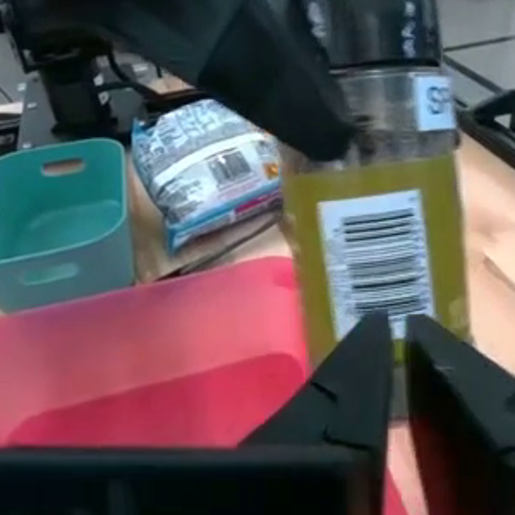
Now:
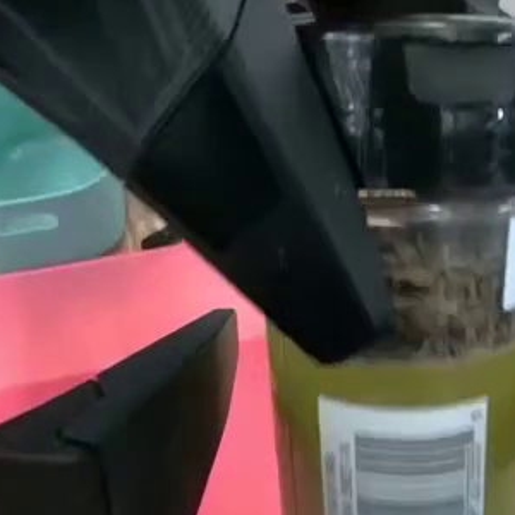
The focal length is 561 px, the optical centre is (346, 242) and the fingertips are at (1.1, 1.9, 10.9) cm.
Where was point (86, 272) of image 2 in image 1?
[111, 301]
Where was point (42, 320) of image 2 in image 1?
[69, 347]
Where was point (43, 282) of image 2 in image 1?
[71, 312]
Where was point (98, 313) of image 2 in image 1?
[119, 339]
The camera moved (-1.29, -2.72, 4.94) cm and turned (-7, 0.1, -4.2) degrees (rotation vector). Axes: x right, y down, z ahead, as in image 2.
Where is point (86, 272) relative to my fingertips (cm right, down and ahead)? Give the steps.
Match in image 1: (111, 301)
Lens distortion: small
With the camera's turn undone = (111, 301) rotated by (7, -0.1, 4.2) degrees = (109, 215)
Disparity in y = 215 - 272 = -57 px
Pixels from centre = 215 - 242 = -27 px
Depth = (focal length × move down - pixels from centre × move ahead) / disparity = (561 × (-2.72) - (-27) × 4.94) / (-57) = (-1525.92 - (-133.38)) / (-57) = -1392.54 / (-57) = 24.4 cm
Right of the camera = (x - centre x) × depth / focal length = (86 - 346) × 24.4 / 561 = -11.3 cm
Down from the camera = (y - centre y) × depth / focal length = (272 - 242) × 24.4 / 561 = 1.3 cm
From the fingertips = (right, down, depth) - fingertips = (-11.3, 1.3, 24.4) - (1.1, 1.9, 10.9) = (-12.4, -0.6, 13.5) cm
Is that point where the fingertips would close? no
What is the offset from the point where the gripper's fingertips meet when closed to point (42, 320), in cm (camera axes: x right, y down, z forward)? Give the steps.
Match in image 1: (69, 347)
Lens distortion: small
With the camera's turn undone = (69, 347) rotated by (7, -0.1, 4.2) degrees = (67, 257)
Disparity in y = 257 - 320 = -63 px
Pixels from centre = 257 - 242 = 15 px
Depth = (focal length × move down - pixels from centre × move ahead) / disparity = (561 × (-2.72) - 15 × 4.94) / (-63) = (-1525.92 - 74.1) / (-63) = -1600.02 / (-63) = 25.4 cm
Right of the camera = (x - centre x) × depth / focal length = (42 - 346) × 25.4 / 561 = -13.8 cm
Down from the camera = (y - centre y) × depth / focal length = (320 - 242) × 25.4 / 561 = 3.5 cm
From the fingertips = (right, down, depth) - fingertips = (-13.8, 3.5, 25.4) - (1.1, 1.9, 10.9) = (-14.9, 1.6, 14.5) cm
Is that point where the fingertips would close? no
